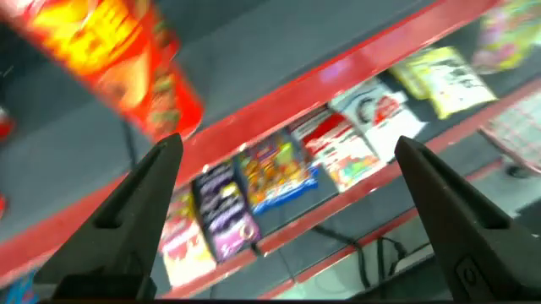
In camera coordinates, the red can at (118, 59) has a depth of 196mm.
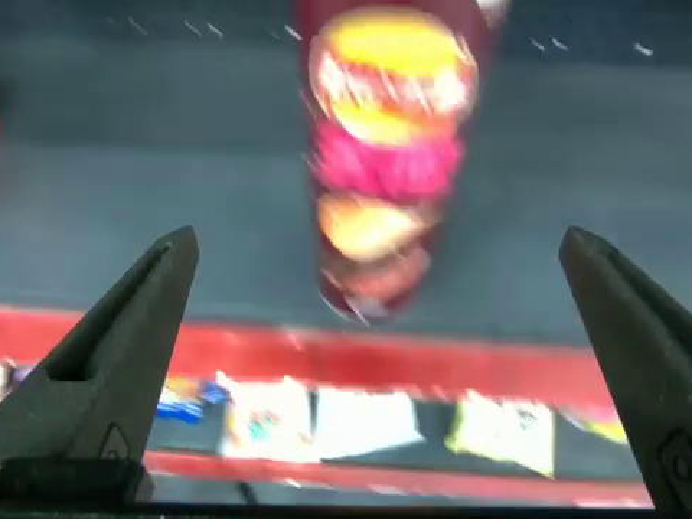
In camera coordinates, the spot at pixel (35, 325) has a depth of 276mm.
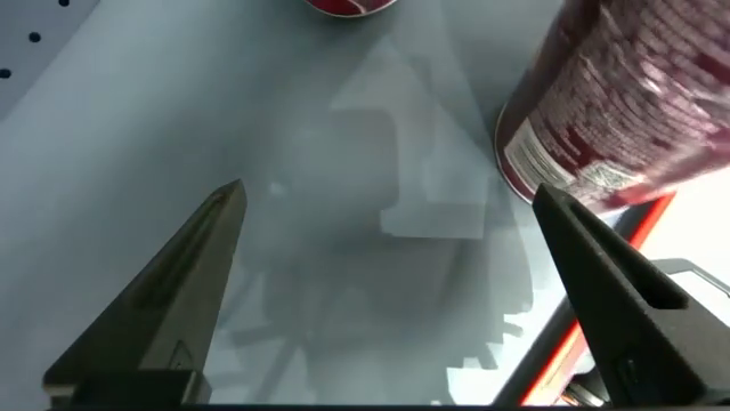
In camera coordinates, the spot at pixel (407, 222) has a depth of 164mm.
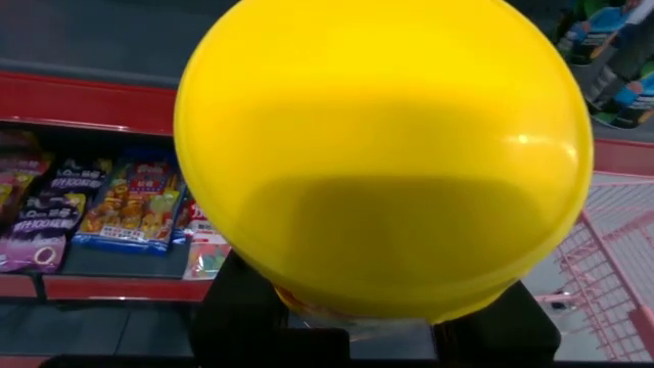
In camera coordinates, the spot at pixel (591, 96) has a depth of 377mm.
